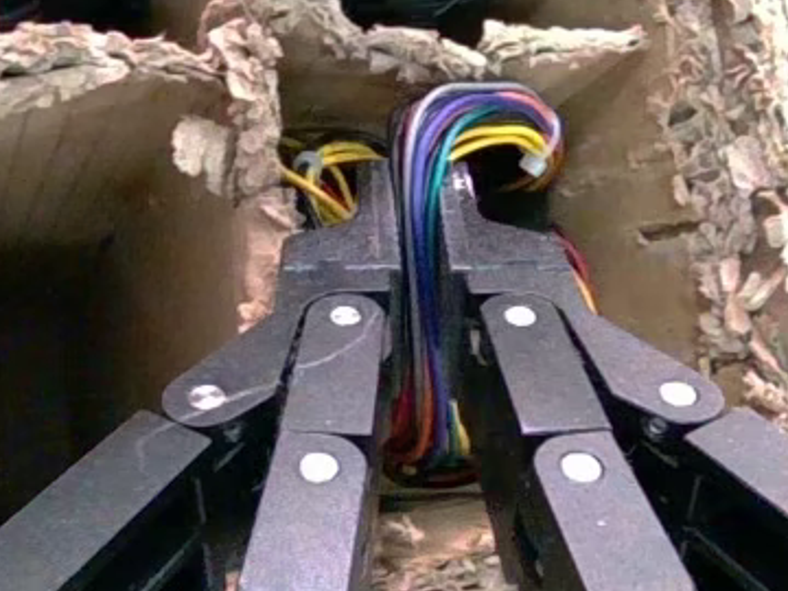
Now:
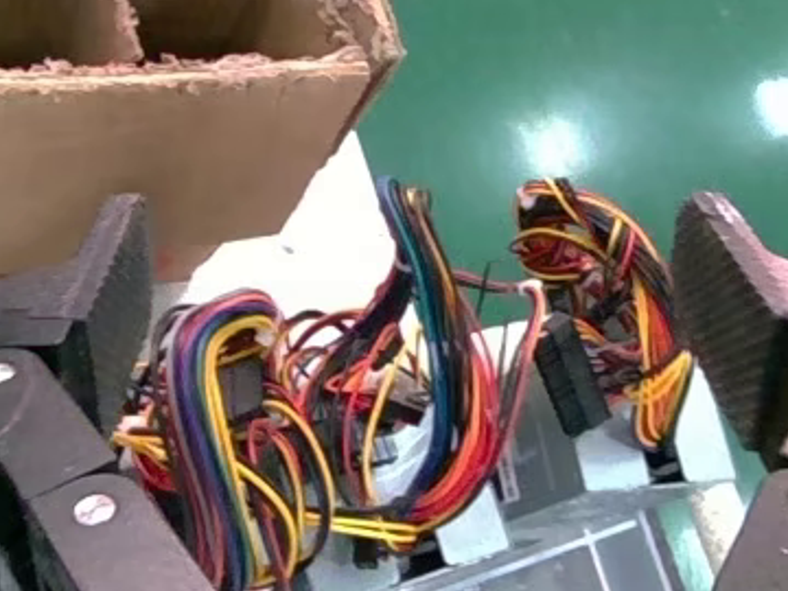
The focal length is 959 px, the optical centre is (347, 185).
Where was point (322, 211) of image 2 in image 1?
hidden
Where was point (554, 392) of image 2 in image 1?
out of view
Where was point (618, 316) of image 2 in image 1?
out of view
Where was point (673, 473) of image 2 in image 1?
out of view
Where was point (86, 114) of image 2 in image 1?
out of view
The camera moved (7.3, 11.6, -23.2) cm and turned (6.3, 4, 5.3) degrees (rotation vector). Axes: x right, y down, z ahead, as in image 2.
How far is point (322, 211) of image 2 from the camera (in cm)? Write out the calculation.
Match in image 1: hidden, so can't triangulate
Estimated depth ≈ 62.7 cm
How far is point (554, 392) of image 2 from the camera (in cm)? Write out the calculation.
Match in image 1: out of view, so can't triangulate
Estimated depth ≈ 38.6 cm
